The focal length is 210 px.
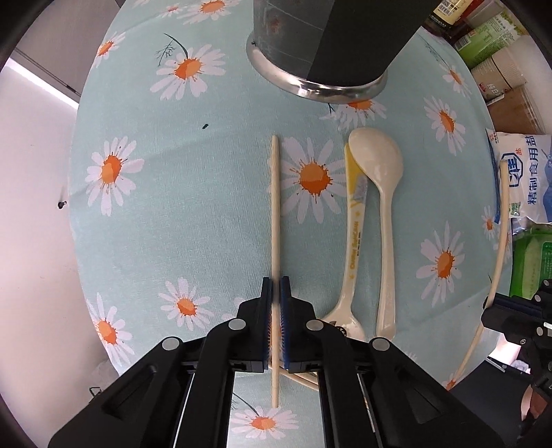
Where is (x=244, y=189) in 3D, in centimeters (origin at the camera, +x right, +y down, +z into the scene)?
(-2.0, -2.5, 12.6)

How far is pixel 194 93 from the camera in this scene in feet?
0.401

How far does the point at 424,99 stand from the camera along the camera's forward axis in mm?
133

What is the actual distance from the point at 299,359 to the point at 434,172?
0.166 metres

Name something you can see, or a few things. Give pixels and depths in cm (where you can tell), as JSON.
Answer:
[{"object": "pale chopstick", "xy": [275, 214], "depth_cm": 12.8}, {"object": "daisy tablecloth", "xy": [172, 214], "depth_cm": 12.4}, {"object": "black utensil holder", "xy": [331, 45]}, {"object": "cream spoon", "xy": [383, 206], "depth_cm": 12.5}, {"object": "cartoon-printed spoon", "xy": [351, 248], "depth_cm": 12.0}]

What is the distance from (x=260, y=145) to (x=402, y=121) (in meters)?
0.115

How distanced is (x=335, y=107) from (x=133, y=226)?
16.4 cm

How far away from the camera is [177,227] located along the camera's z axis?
124 millimetres

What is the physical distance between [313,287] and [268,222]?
0.050 metres

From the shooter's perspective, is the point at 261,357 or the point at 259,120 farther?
the point at 259,120

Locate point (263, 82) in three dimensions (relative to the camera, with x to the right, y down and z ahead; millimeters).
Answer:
(-10, -106, 125)

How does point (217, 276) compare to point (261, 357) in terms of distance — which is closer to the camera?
point (261, 357)

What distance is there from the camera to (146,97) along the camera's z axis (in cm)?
11.9

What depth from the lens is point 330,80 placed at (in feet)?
0.367

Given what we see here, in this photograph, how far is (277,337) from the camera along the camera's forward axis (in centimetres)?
13.1

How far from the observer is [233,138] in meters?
0.125

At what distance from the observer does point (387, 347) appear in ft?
0.204

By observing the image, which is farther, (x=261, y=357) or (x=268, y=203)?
(x=268, y=203)
